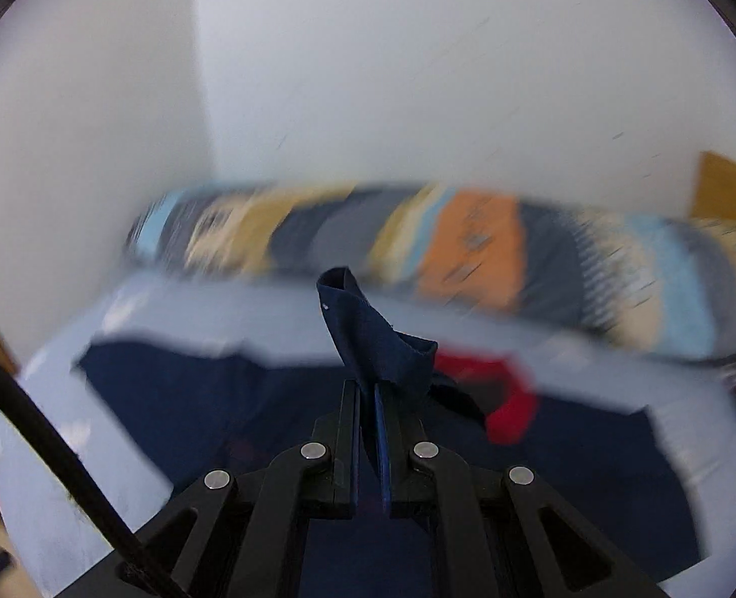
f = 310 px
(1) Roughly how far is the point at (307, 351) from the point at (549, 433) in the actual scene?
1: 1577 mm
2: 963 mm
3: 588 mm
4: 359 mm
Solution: 4
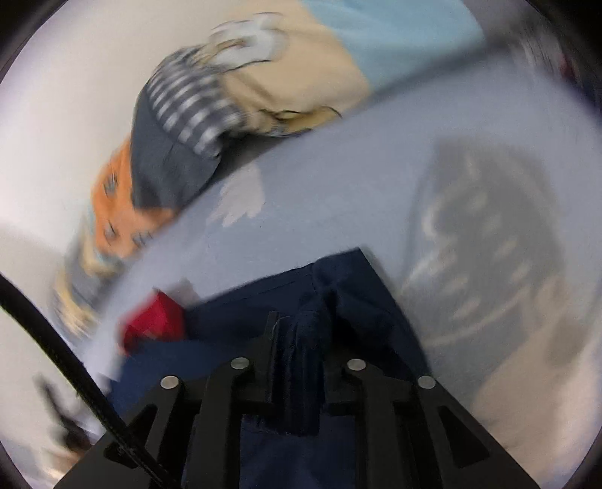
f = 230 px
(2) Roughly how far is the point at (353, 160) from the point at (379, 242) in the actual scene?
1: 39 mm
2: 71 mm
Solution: 2
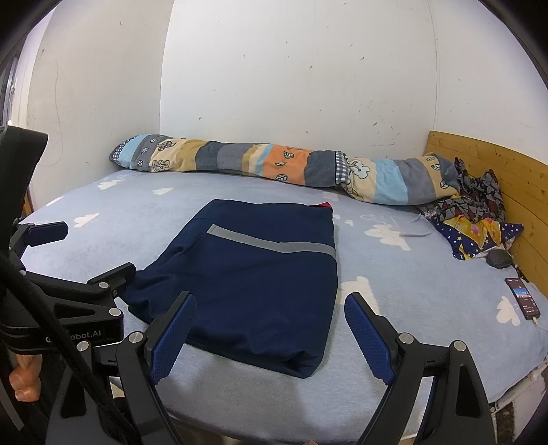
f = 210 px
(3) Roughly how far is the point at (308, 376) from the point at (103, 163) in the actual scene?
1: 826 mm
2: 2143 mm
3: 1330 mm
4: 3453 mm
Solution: 3
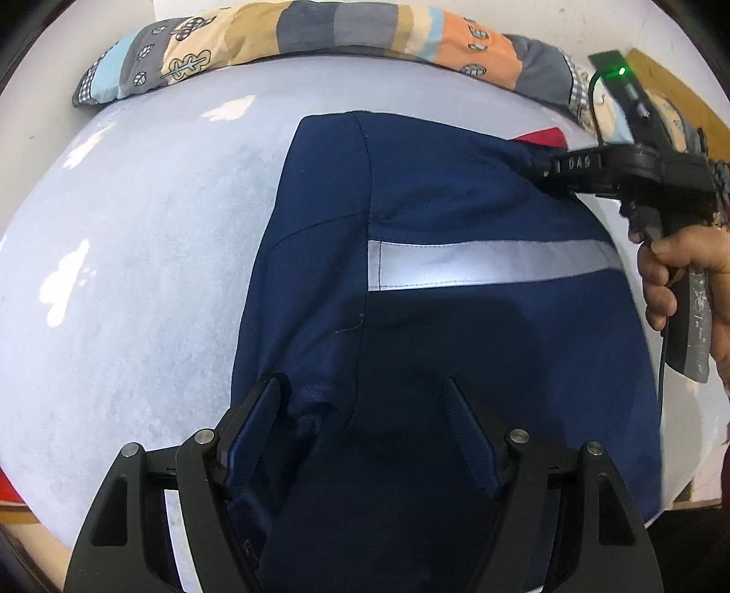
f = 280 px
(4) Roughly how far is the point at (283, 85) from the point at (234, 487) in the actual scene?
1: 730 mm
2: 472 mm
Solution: 2
